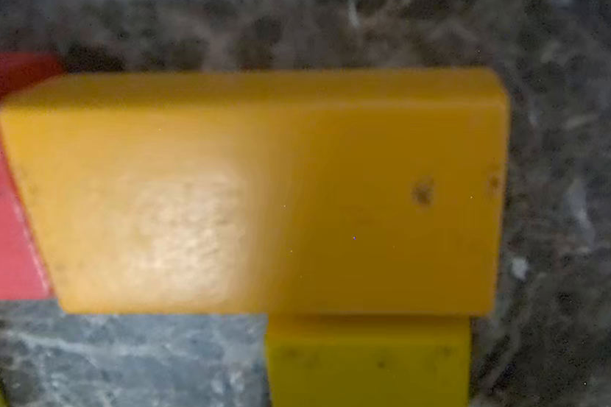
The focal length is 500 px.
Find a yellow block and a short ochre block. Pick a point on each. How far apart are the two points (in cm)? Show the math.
Yellow block: pixel (369, 380), depth ≈ 7.3 cm
Short ochre block: pixel (280, 193), depth ≈ 6.3 cm
Offset in the image plane ≈ 2.8 cm
Depth offset = 7.3 - 6.3 = 1.0 cm
Total distance = √(offset in the image plane² + depth offset²) = √(2.8² + 1.0²) = 3.0 cm
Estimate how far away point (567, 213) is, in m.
0.077
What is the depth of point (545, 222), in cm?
7.8
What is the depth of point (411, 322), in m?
0.071
